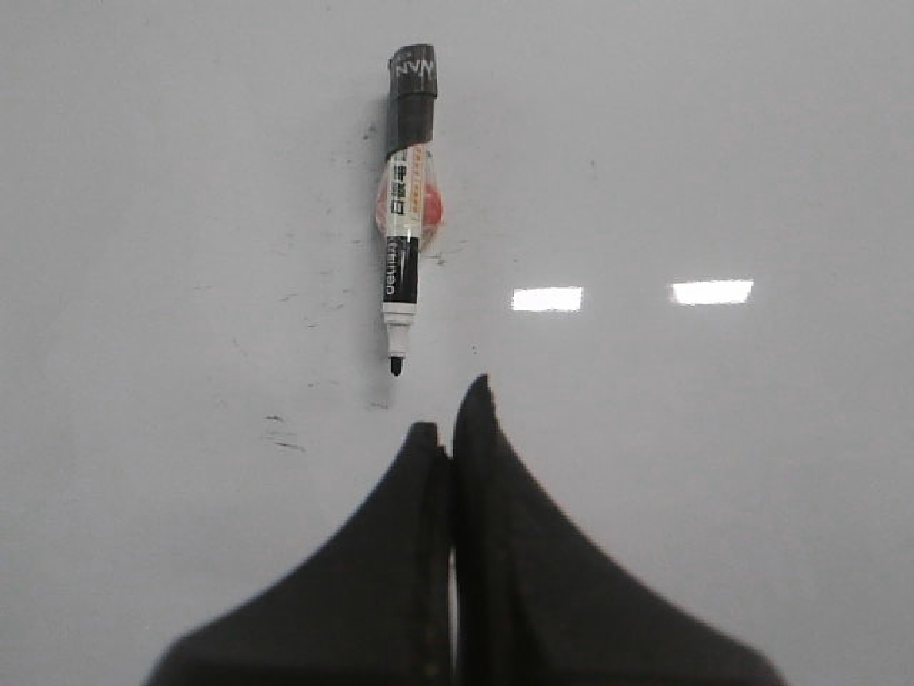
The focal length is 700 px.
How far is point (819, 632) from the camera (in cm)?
29.5
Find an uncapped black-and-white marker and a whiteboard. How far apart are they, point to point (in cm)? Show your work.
Uncapped black-and-white marker: at (403, 200), depth ~ 29.4 cm
Whiteboard: at (714, 143), depth ~ 31.9 cm
Difference across the image ~ 14.2 cm
Depth difference = 31.9 - 29.4 = 2.5 cm
Distance = sqrt(difference across the image**2 + depth difference**2) = sqrt(14.2**2 + 2.5**2) = 14.4 cm
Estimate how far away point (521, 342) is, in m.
0.31
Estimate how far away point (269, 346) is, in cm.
31.4
